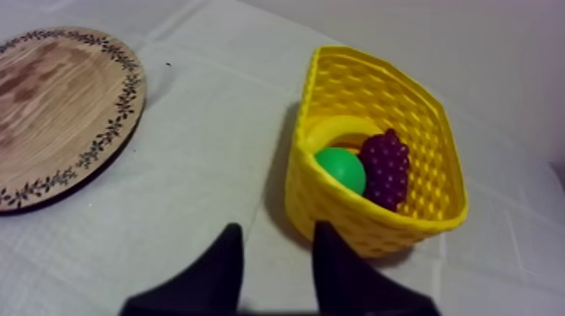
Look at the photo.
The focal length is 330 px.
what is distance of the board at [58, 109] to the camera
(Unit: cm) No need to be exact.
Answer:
30
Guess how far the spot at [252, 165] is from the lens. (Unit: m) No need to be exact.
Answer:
0.34
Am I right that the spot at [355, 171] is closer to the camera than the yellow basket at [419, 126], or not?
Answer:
yes
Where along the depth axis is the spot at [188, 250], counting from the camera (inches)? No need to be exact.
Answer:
10
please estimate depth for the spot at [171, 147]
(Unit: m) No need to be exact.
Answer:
0.32
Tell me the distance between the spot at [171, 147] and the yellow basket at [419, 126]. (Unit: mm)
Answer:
296
